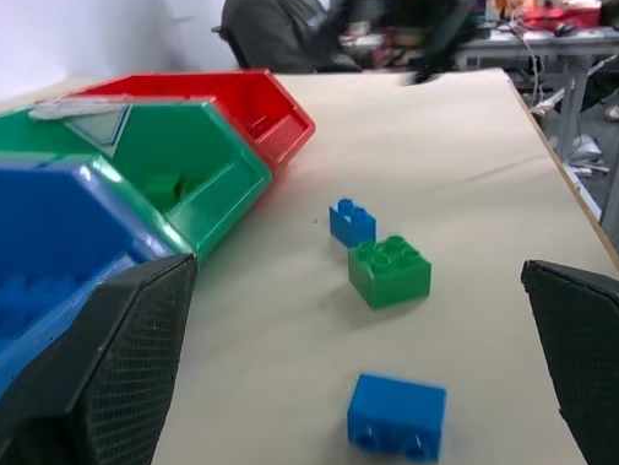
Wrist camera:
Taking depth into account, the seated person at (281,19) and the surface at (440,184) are 78.5 cm apart.
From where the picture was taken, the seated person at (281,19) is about 101.2 cm away.
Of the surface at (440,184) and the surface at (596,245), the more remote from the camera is the surface at (440,184).
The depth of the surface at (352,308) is 24.0 cm.
